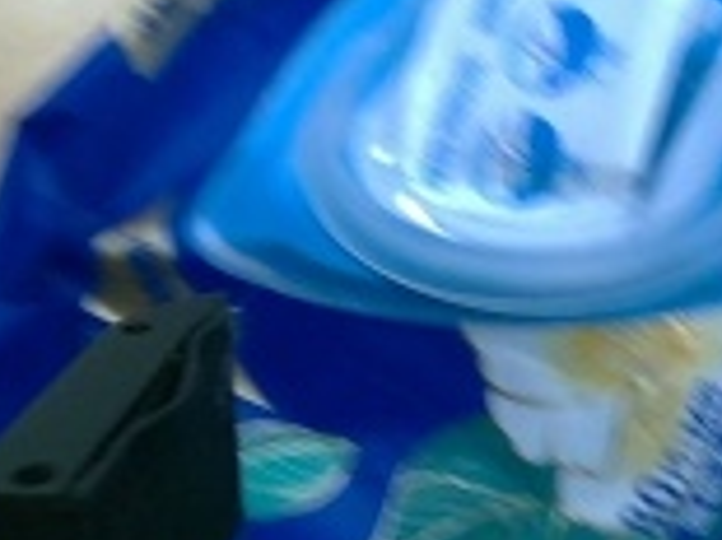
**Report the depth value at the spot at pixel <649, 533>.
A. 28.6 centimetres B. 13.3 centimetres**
B

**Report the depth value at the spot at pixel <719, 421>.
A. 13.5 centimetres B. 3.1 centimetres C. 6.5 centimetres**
A

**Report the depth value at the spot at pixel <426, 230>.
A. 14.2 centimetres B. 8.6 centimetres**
A

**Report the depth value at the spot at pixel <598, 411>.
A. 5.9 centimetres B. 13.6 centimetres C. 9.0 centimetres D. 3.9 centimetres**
B

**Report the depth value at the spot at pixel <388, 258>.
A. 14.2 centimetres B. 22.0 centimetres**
A

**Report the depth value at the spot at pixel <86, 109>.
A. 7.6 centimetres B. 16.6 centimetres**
B

